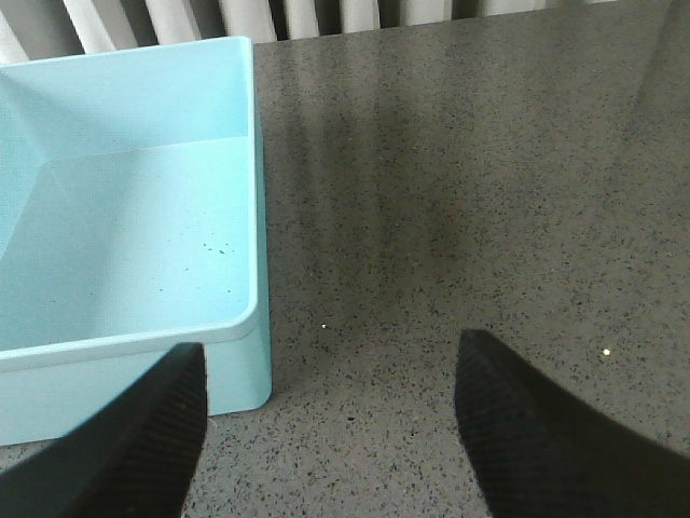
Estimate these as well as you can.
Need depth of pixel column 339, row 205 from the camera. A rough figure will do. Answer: 46cm
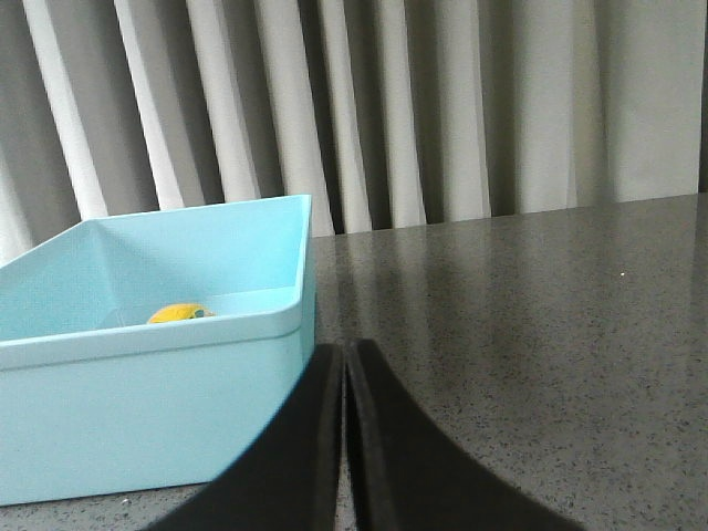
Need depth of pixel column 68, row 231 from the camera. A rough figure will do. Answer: 52cm
